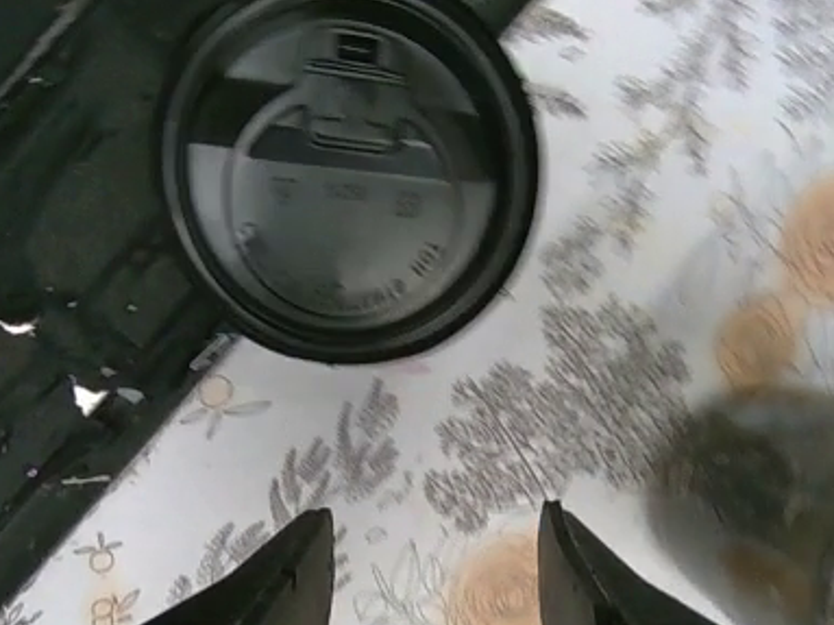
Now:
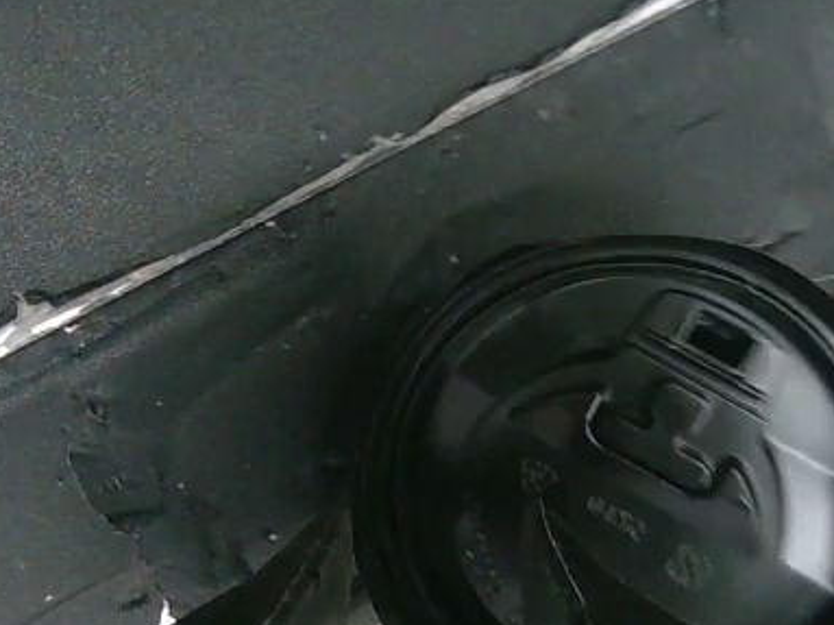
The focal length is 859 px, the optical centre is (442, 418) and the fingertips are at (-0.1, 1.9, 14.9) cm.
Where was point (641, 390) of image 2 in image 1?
[326, 98]
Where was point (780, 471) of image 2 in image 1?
[430, 117]
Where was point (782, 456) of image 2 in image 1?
[427, 108]
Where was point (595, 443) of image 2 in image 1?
[313, 146]
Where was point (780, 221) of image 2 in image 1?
out of view
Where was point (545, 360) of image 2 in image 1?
[255, 103]
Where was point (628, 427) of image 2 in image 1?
[329, 124]
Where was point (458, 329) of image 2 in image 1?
[188, 111]
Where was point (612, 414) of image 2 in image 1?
[316, 120]
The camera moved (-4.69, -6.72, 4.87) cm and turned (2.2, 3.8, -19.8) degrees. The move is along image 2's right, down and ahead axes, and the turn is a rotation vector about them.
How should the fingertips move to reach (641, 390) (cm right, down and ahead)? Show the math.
In image 1: (326, 98)
Lens distortion: small
Without the rotation = (326, 98) rotated by (-2.2, -3.8, 19.8) degrees = (380, 103)
Parallax in y = 103 - 390 = -287 px
Pixels from centre = 103 - 418 = -315 px
Depth = (focal length × move down - pixels from centre × move ahead) / parallax = (859 × (-6.72) - (-315) × 4.87) / (-287) = (-5772.48 - (-1534.05)) / (-287) = -4238.43 / (-287) = 14.8 cm
Right of the camera = (x - centre x) × depth / focal length = (641 - 442) × 14.8 / 859 = 3.4 cm
Down from the camera = (y - centre y) × depth / focal length = (390 - 418) × 14.8 / 859 = -0.5 cm
Offset = (right, down, depth) - fingertips = (3.4, -0.5, 14.8) - (-0.1, 1.9, 14.9) = (3.5, -2.4, -0.1) cm
Between the fingers? no
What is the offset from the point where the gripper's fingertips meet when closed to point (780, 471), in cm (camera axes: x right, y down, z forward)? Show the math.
In image 1: (430, 117)
Lens distortion: small
Without the rotation = (430, 117) rotated by (-2.2, -3.8, 19.8) degrees = (470, 157)
Parallax in y = 157 - 471 = -314 px
Pixels from centre = 157 - 418 = -261 px
Depth = (focal length × move down - pixels from centre × move ahead) / parallax = (859 × (-6.72) - (-261) × 4.87) / (-314) = (-5772.48 - (-1271.07)) / (-314) = -4501.41 / (-314) = 14.3 cm
Right of the camera = (x - centre x) × depth / focal length = (780 - 442) × 14.3 / 859 = 5.6 cm
Down from the camera = (y - centre y) × depth / focal length = (471 - 418) × 14.3 / 859 = 0.9 cm
Offset = (right, down, depth) - fingertips = (5.6, 0.9, 14.3) - (-0.1, 1.9, 14.9) = (5.7, -1.0, -0.6) cm
Between the fingers? no
